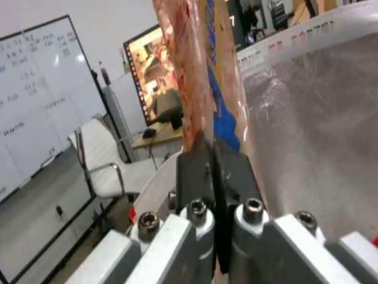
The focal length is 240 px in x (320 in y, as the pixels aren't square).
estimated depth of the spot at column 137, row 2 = 3.7 meters
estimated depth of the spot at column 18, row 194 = 2.3 meters
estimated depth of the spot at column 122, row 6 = 3.5 meters
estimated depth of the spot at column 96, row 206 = 2.9 meters
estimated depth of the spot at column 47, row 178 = 2.6 meters
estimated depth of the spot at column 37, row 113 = 2.4 meters
